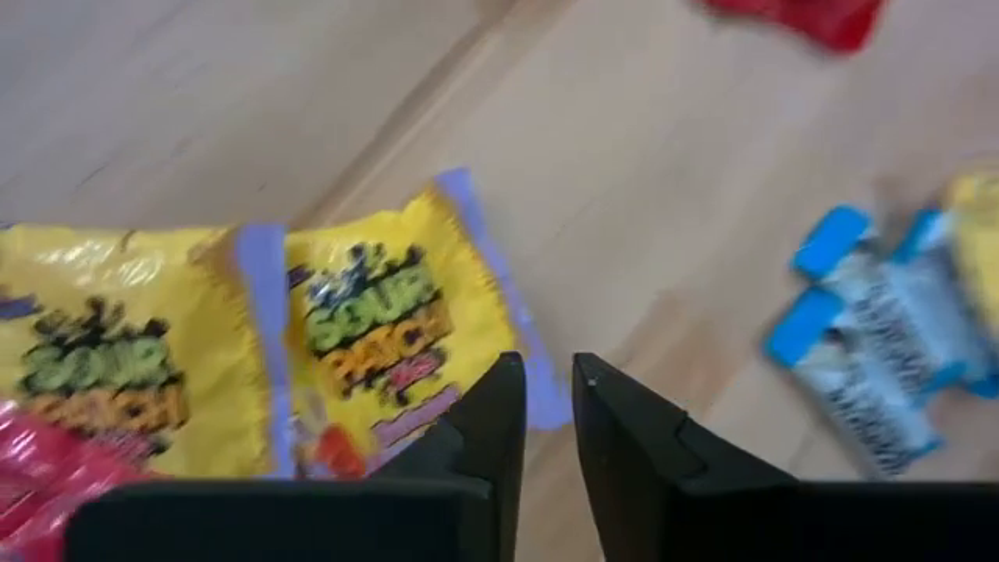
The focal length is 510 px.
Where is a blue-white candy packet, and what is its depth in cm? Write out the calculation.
Position in the image: (814, 344)
Opposite edges: (823, 410), (879, 362)
Size in the image = sqrt((879 - 823)^2 + (410 - 362)^2) = 74 px
Physical size ≈ 2.8 cm
Depth = focal length * physical size / size in the image = 510 * 2.8 / 74 = 19.3 cm
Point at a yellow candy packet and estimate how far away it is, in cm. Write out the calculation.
Position in the image: (144, 313)
Opposite edges: (146, 233), (146, 467)
Size in the image = 467 - 233 = 234 px
Physical size ≈ 5.5 cm
Depth = focal length * physical size / size in the image = 510 * 5.5 / 234 = 12.0 cm
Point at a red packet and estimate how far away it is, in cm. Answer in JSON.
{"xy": [834, 22], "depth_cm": 18.8}
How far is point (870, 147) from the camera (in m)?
0.199
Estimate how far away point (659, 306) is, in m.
0.172
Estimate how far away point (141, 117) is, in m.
0.124
